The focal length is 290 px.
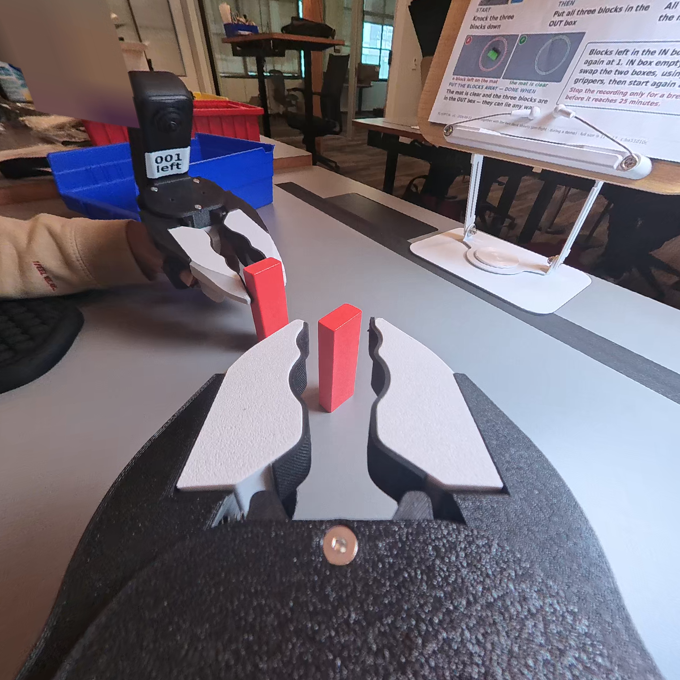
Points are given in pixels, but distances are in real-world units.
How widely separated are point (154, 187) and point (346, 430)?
27.6 centimetres

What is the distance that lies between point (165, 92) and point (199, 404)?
249mm

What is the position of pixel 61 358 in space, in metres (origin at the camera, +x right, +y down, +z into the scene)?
(-0.264, 0.019, 0.276)

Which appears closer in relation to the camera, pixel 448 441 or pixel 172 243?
pixel 448 441

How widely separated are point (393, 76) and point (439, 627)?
19.001 ft

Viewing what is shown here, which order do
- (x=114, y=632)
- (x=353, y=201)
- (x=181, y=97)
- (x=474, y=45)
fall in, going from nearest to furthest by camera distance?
(x=114, y=632) → (x=181, y=97) → (x=474, y=45) → (x=353, y=201)

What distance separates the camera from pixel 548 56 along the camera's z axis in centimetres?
29.6

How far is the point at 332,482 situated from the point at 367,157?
5104mm

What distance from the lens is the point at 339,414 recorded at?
0.790ft

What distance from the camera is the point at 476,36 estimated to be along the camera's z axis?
337mm

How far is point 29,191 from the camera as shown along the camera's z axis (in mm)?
569

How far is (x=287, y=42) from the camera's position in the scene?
8.458 ft

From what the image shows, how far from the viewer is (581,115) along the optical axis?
0.935 ft

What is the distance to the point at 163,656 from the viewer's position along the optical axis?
0.038m

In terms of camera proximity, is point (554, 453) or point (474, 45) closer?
point (554, 453)

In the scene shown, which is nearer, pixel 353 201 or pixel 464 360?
pixel 464 360

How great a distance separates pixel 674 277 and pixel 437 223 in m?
2.349

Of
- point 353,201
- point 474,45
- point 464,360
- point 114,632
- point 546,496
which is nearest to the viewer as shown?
point 114,632

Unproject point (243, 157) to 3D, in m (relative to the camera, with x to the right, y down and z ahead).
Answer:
(-0.164, -0.308, 0.497)

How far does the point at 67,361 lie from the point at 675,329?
2.150 feet

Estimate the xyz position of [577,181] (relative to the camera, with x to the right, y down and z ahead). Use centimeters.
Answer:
(107.9, -71.4, 133.0)

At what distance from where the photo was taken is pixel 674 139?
24.5cm

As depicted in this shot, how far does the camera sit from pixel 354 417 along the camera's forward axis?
24.0cm
